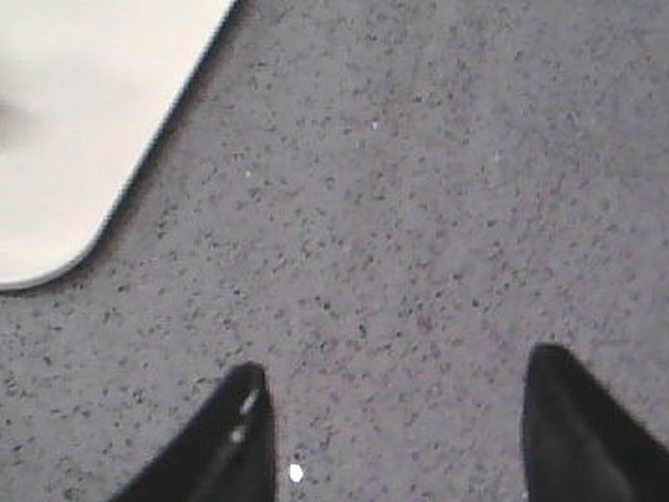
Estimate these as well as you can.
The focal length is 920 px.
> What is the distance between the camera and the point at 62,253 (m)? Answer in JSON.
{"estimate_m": 0.37}
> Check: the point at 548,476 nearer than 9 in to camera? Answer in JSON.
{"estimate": true}
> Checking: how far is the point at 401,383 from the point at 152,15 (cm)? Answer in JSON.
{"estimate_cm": 22}
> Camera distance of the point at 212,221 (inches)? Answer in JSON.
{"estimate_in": 15}
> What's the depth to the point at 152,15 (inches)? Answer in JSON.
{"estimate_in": 17}
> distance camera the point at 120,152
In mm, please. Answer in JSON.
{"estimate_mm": 398}
